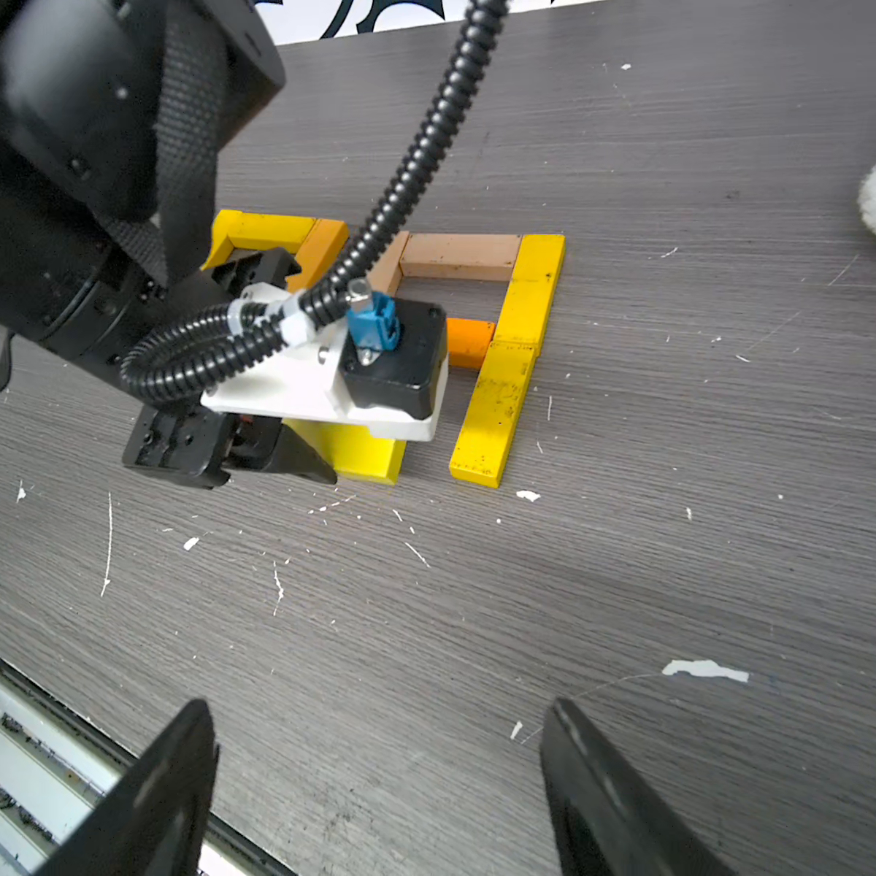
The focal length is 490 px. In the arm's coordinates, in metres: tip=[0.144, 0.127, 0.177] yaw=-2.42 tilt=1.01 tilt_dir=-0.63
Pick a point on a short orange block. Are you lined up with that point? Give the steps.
Short orange block: at (469, 342)
Going straight down, the gripper lands at: (505, 729)
Gap right in the picture ≈ 0.001 m
Gap up in the picture ≈ 0.208 m
Picture right, in the arm's axes = (cos(yaw), sin(yaw)) = (cos(-2.42), sin(-2.42)) = (-0.751, -0.661)
Picture up, in the arm's axes = (-sin(yaw), cos(yaw)) = (0.661, -0.751)
Move = gap right × picture right + gap up × picture up = 0.001 × (-0.751, -0.661) + 0.208 × (0.661, -0.751) = (0.137, -0.157) m
Target = tip + move = (0.144, 0.127) + (0.137, -0.157) = (0.281, -0.030) m
Distance to move = √(0.137² + (-0.157)²) = 0.208 m
Lined up (within 0.02 m)? 0.208 ≥ 0.02, so no
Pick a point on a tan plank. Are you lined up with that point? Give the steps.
Tan plank: at (458, 256)
Going straight down, the gripper lands at: (505, 729)
Gap right in the picture ≈ -0.002 m
Gap up in the picture ≈ 0.280 m
Picture right, in the arm's axes = (cos(yaw), sin(yaw)) = (cos(-2.42), sin(-2.42)) = (-0.751, -0.661)
Picture up, in the arm's axes = (-sin(yaw), cos(yaw)) = (0.661, -0.751)
Move = gap right × picture right + gap up × picture up = -0.002 × (-0.751, -0.661) + 0.280 × (0.661, -0.751) = (0.187, -0.209) m
Target = tip + move = (0.144, 0.127) + (0.187, -0.209) = (0.331, -0.082) m
Distance to move = √(0.187² + (-0.209)²) = 0.280 m
Lined up (within 0.02 m)? 0.280 ≥ 0.02, so no
